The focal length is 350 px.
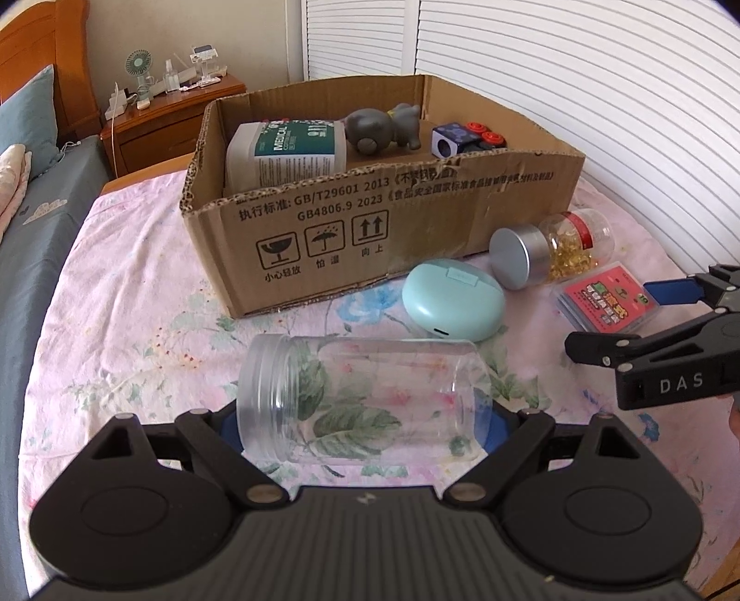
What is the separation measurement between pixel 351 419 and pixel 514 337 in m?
0.12

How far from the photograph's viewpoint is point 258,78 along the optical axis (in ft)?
3.76

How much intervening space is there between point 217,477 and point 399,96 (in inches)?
16.17

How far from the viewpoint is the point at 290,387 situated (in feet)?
0.39

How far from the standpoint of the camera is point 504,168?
6.82 inches

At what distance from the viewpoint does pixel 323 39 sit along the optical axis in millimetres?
955

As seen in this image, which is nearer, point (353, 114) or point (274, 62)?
point (353, 114)

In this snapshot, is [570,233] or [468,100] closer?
[570,233]

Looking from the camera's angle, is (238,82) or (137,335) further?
(238,82)

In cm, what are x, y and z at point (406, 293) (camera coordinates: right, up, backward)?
(2.2, 0.9, -18.7)

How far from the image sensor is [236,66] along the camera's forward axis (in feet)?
3.48

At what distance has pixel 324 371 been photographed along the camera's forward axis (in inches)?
4.84

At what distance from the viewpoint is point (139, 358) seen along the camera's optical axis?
172mm

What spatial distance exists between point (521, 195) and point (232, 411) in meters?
0.20

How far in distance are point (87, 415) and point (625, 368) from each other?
0.27 meters

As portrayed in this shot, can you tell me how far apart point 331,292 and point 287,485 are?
0.11 metres

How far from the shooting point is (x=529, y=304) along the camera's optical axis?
20.1 centimetres

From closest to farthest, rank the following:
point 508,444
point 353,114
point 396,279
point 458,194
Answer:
point 508,444
point 458,194
point 396,279
point 353,114

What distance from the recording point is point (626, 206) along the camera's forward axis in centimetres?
38.7

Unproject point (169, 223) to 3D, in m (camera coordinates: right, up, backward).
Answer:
(-0.170, 0.074, -0.257)

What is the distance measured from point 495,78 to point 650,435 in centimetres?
60.2

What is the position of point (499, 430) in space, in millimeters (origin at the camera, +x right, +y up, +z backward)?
(44, -40, -104)

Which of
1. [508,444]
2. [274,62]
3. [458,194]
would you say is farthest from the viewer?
[274,62]
